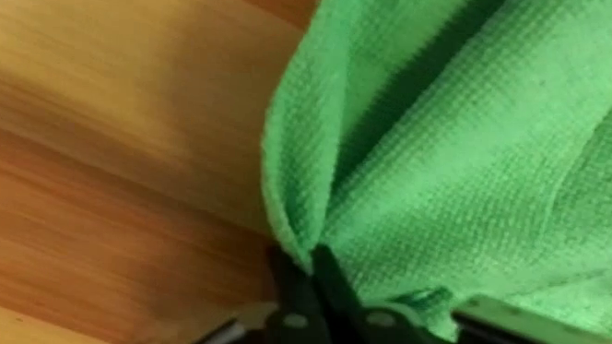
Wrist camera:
Work out how far pixel (195, 17) is from the camera's viewpoint. Answer in m. Round it. Digits only.
=> 0.18
Estimate the distance between the camera and pixel (17, 152). Answer in m. Round it. Digits only.
=> 0.19
What distance separates pixel (52, 77) from the camera in m? Round it. Digits only.
=> 0.18
If you stretched a string from pixel (128, 5) straight to pixel (52, 77), how long would it be in m? Round it. Digits only.
=> 0.03
From this vantage point, how far off is pixel (128, 5) in m? Round it. Digits only.
=> 0.18
Need depth of pixel (103, 210) from the camera. Answer in m. Round it. Digits only.
=> 0.20
Distance between pixel (215, 53) and pixel (195, 17) please
Answer in m. Round it. Digits only.
=> 0.01
